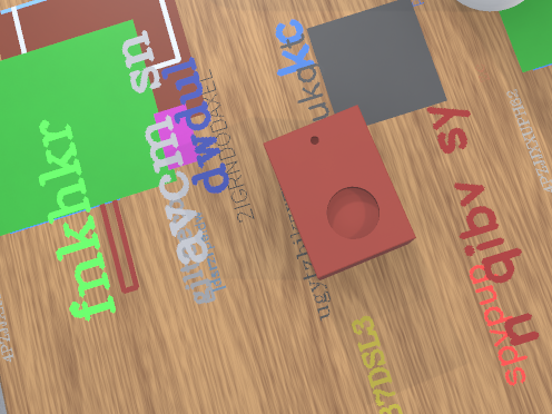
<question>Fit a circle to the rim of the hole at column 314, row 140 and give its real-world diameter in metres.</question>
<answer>0.005</answer>
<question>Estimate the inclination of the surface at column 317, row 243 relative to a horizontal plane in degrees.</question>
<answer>0</answer>
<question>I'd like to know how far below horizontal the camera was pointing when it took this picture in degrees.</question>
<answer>82</answer>
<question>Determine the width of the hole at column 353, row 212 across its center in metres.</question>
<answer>0.027</answer>
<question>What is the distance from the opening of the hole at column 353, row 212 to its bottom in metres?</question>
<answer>0.005</answer>
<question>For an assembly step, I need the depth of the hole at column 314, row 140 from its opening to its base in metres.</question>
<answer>0.003</answer>
